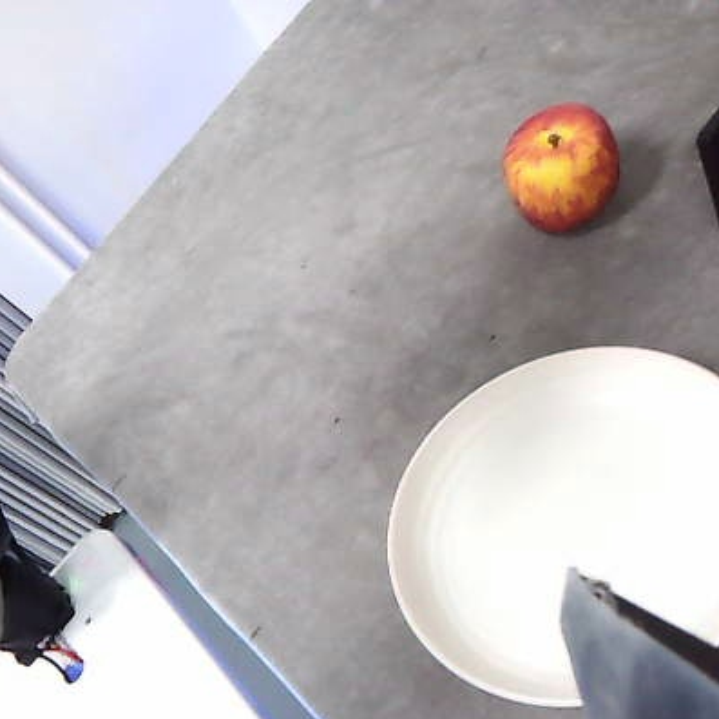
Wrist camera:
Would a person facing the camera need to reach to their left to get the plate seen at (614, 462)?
Yes.
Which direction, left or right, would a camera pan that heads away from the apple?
Left.
